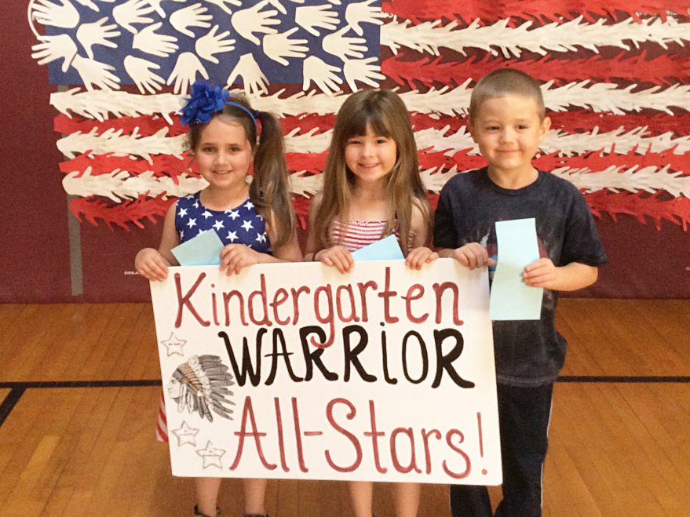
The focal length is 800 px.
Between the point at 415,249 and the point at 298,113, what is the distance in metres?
1.83

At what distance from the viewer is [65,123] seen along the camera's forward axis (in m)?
3.27

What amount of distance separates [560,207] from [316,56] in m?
1.89

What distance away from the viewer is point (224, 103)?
1.72 metres

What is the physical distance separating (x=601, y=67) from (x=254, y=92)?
140 centimetres

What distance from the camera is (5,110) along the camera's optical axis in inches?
129

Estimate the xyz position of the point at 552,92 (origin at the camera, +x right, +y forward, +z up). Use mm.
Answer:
(834, 3199, 670)

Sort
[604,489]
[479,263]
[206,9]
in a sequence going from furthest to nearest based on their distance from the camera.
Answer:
1. [206,9]
2. [604,489]
3. [479,263]

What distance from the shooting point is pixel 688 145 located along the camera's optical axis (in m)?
3.23

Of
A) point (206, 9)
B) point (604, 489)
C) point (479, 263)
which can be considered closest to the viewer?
point (479, 263)

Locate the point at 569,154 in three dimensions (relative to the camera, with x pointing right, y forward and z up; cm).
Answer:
(92, 327, 43)

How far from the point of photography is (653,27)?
313 centimetres

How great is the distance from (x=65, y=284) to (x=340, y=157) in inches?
85.8

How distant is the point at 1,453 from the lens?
2203 millimetres

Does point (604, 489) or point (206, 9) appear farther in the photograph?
point (206, 9)

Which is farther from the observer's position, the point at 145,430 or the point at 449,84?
the point at 449,84

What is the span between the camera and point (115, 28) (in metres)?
3.17

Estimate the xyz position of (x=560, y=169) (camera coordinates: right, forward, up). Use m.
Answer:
(0.89, 3.27, 0.37)

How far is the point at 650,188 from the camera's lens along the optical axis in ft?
10.8

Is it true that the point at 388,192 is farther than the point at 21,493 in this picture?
No

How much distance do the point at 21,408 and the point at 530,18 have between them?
7.65 feet

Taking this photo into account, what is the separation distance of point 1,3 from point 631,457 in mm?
2831

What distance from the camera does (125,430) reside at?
2349 mm
